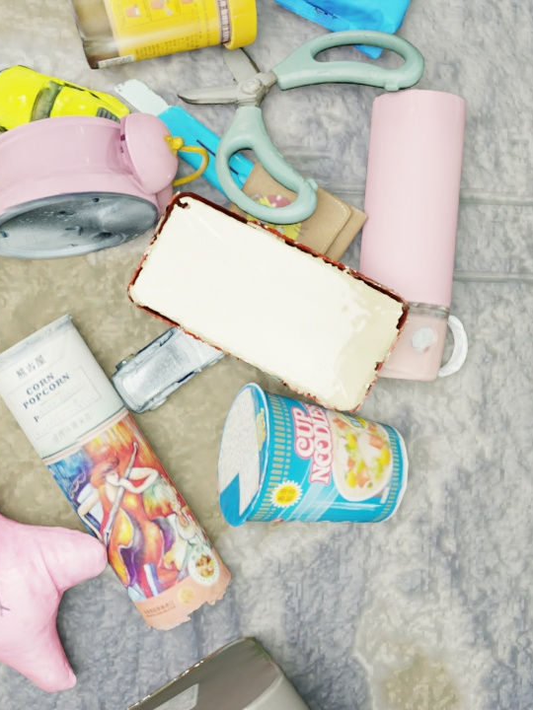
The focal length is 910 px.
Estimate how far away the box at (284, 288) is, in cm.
58.6
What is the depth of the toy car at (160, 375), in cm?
64.2
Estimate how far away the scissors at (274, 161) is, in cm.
61.5
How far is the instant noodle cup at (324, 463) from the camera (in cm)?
62.8
